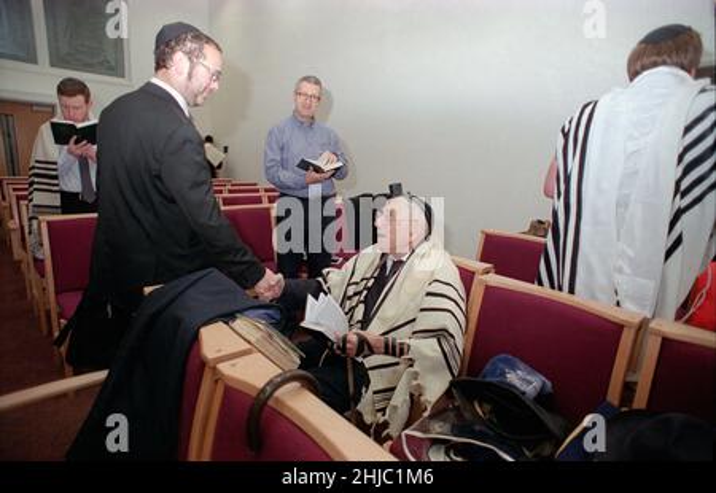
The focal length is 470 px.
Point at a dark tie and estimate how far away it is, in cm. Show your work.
Pixel: (379, 287)
Endpoints: (363, 318), (395, 261)
Size in pixels = √((395 − 363)² + (318 − 261)²) = 65 px
True size ≈ 26.0 cm
Depth = focal length × true size ÷ size in pixels = 470 × 26.0 ÷ 65 = 188.0 cm
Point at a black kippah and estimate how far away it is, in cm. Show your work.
Pixel: (664, 34)
Endpoints: (640, 42), (688, 26)
Size in pixels = √((688 − 640)² + (42 − 26)²) = 51 px
True size ≈ 14.8 cm
Depth = focal length × true size ÷ size in pixels = 470 × 14.8 ÷ 51 = 136.4 cm
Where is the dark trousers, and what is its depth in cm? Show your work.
Pixel: (307, 231)
Endpoints: (296, 277), (312, 199)
Size in pixels = √((312 − 296)² + (277 − 199)²) = 80 px
True size ≈ 51.9 cm
Depth = focal length × true size ÷ size in pixels = 470 × 51.9 ÷ 80 = 304.9 cm
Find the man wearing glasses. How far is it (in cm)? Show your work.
Pixel: (163, 188)
Endpoints: (80, 363), (175, 23)
Size in pixels = √((175 − 80)² + (363 − 23)²) = 353 px
True size ≈ 139.1 cm
Depth = focal length × true size ÷ size in pixels = 470 × 139.1 ÷ 353 = 185.2 cm
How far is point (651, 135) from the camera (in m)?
1.338
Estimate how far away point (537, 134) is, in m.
3.127
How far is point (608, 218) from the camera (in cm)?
147.7
